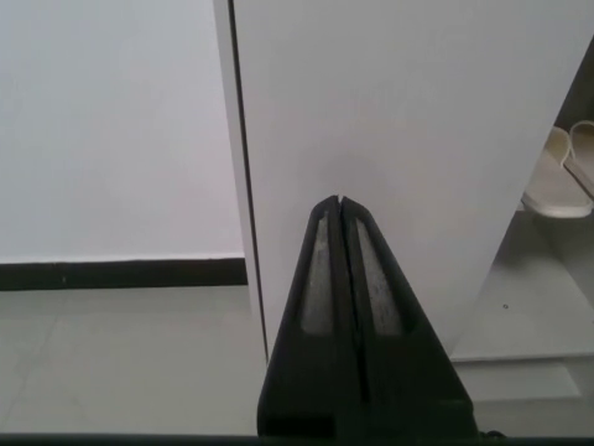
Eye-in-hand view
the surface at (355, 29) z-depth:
236 mm
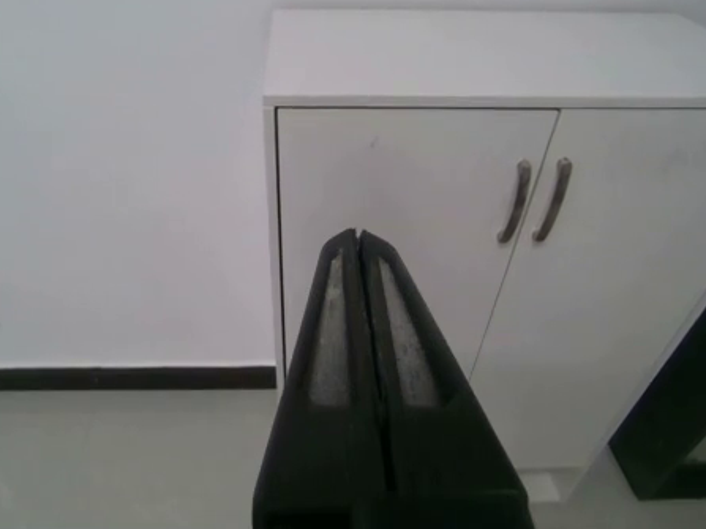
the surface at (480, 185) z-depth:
461 mm
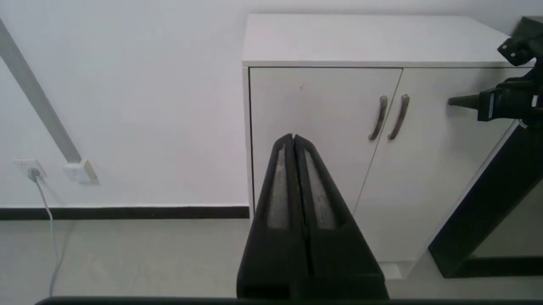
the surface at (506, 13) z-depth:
623 mm
